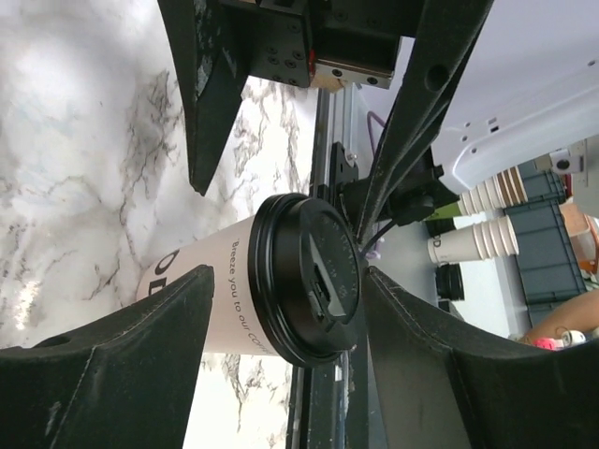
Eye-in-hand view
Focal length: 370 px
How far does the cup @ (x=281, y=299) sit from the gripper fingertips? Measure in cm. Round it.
about 2 cm
